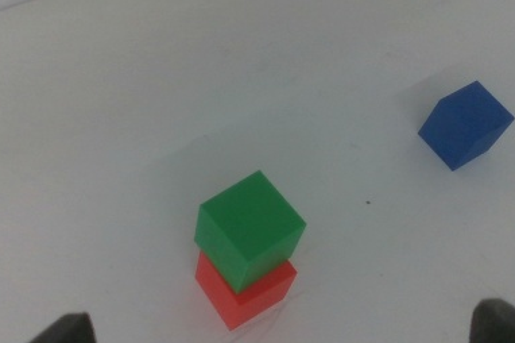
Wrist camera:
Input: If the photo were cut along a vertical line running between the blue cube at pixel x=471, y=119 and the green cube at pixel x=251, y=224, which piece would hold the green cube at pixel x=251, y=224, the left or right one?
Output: left
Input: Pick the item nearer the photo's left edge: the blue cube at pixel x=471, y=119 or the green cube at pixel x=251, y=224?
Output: the green cube
